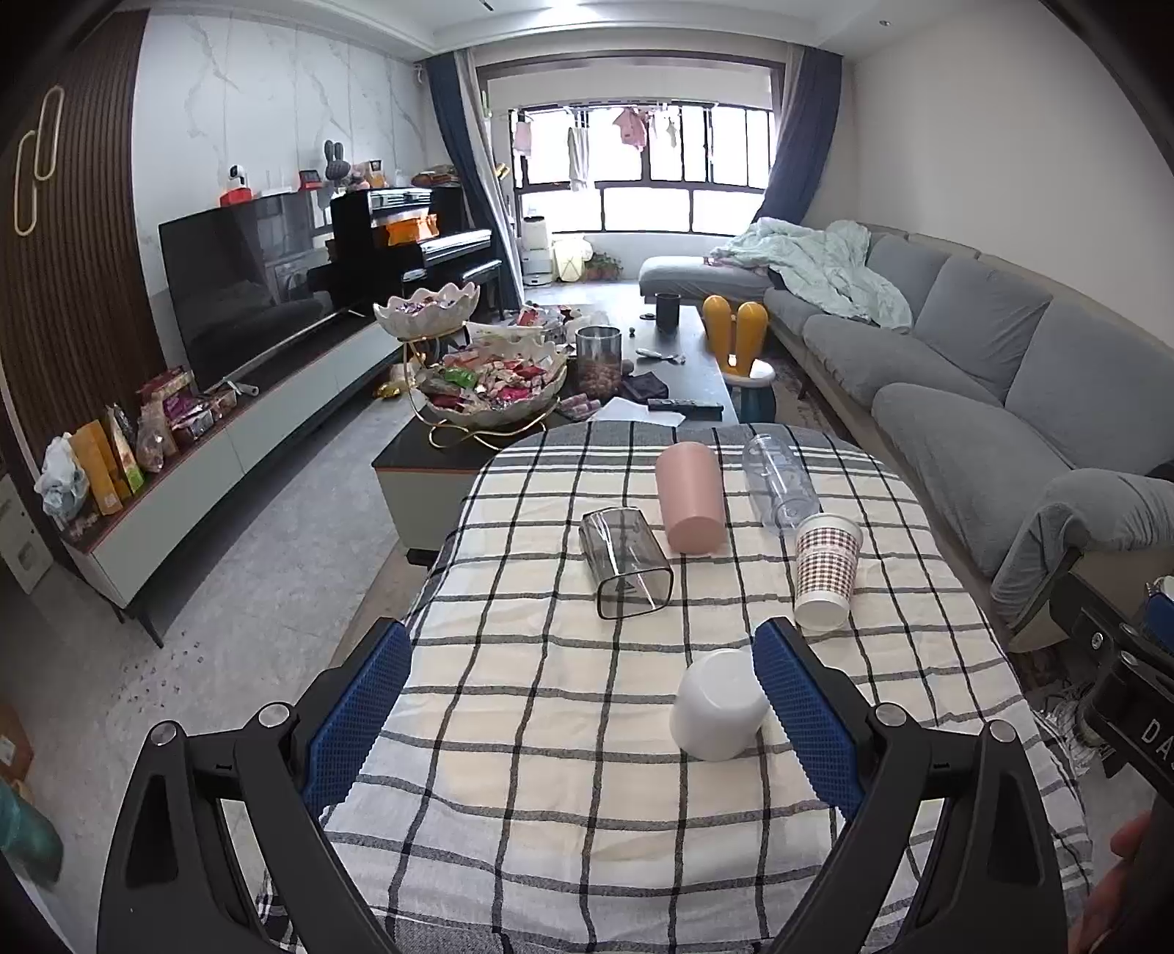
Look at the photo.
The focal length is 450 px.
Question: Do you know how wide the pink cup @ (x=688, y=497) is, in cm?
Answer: 7 cm wide.

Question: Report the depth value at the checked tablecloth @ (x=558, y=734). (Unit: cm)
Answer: I'd say 30 cm.

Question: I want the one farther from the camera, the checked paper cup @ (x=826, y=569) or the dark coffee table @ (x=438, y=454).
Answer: I think the dark coffee table.

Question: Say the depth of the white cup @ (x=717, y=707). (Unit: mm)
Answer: The camera is 251 mm from the white cup @ (x=717, y=707).

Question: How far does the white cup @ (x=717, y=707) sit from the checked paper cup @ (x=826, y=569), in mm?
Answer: My estimate is 176 mm.

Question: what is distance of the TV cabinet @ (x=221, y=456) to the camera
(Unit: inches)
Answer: Roughly 45 in from the viewpoint.

